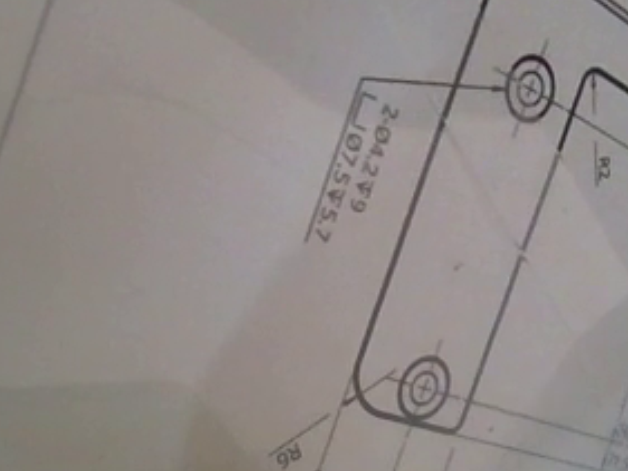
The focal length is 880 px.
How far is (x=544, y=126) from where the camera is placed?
10.3 centimetres

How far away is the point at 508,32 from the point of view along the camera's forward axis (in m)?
0.098

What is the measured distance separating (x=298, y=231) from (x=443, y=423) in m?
0.031

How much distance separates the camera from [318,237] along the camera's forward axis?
0.290ft

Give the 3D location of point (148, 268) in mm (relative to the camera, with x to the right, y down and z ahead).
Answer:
(-15, 3, 79)

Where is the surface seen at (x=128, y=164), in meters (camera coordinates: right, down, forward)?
(-0.016, -0.006, 0.077)

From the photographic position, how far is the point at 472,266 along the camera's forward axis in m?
0.100

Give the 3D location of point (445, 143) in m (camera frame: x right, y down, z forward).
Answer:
(0.014, -0.010, 0.095)

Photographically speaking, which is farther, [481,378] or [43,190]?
[481,378]

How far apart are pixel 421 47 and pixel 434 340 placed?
3.2 cm

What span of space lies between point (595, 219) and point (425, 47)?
3.4 centimetres

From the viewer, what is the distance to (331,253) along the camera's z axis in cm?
9.0

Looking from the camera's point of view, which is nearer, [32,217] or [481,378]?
[32,217]

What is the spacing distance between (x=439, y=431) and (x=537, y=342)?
0.017 m

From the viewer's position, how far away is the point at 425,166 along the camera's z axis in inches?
3.71

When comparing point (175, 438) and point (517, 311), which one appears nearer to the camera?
point (175, 438)

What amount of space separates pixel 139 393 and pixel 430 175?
38 mm

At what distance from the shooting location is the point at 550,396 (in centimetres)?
11.0

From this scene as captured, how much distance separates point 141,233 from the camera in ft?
0.258

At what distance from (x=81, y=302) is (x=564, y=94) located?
0.060 metres

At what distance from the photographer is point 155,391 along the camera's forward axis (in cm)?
8.2
